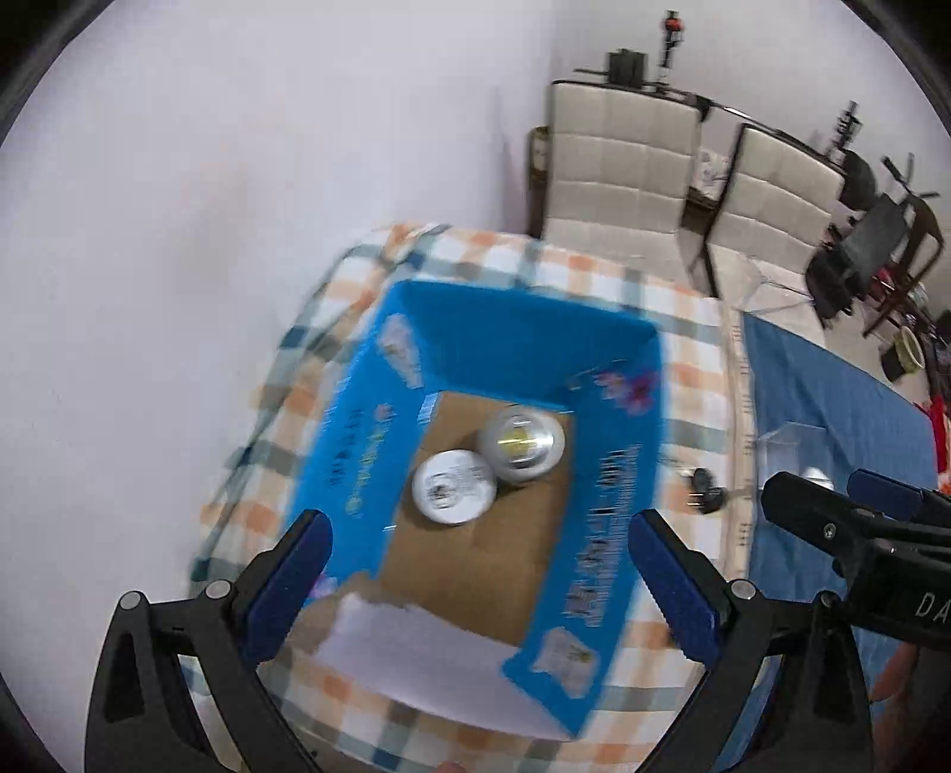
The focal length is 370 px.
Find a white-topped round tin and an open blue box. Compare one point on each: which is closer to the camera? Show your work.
White-topped round tin: at (453, 488), depth: about 30.5 cm
Open blue box: at (601, 512), depth: about 27.2 cm
Compare the depths: 27.2 < 30.5
Answer: open blue box
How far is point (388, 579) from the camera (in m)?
0.30
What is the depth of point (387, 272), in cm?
41.4
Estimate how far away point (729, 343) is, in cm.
37.4
